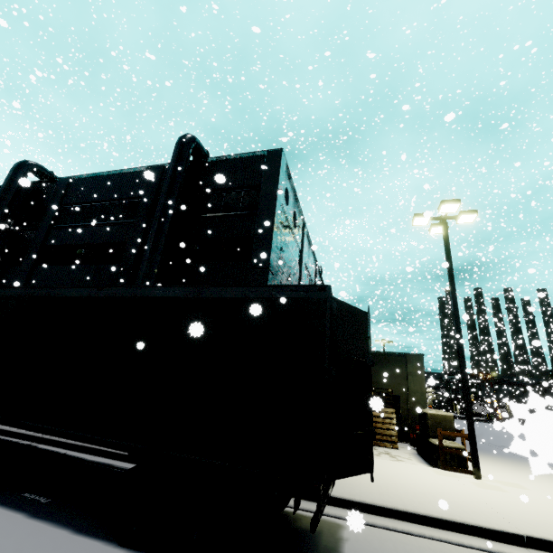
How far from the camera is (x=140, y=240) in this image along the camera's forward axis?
15.3m

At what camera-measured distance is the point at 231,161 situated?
57.7 feet

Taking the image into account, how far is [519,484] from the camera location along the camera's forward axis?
9316 millimetres

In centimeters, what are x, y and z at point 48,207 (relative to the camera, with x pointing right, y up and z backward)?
(-1620, 497, -2021)

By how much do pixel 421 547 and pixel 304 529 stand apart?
2.05 meters

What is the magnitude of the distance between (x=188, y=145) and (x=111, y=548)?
17279 mm

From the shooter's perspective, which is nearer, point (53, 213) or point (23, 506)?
point (23, 506)

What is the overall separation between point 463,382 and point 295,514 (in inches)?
306

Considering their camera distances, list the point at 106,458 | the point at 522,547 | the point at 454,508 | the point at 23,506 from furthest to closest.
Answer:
the point at 106,458, the point at 454,508, the point at 522,547, the point at 23,506

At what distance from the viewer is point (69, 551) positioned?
394 centimetres

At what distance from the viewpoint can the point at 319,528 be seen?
5457 millimetres

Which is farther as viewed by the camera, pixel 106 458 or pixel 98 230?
pixel 98 230

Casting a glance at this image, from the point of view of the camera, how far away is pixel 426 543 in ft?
17.5

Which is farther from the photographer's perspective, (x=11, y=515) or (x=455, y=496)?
(x=455, y=496)

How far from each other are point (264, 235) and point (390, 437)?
11999 millimetres

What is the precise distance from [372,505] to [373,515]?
164 millimetres

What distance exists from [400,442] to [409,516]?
41.2 ft

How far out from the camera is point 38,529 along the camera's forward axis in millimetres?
4374

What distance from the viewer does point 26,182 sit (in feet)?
14.0

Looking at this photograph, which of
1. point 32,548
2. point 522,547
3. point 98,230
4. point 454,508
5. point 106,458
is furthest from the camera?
point 98,230

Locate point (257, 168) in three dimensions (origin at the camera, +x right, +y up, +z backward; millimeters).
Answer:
(-1110, 6371, -16814)

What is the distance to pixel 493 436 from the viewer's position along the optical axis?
2827 cm

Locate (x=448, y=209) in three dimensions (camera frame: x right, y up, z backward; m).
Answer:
(7.14, 2.84, -12.10)
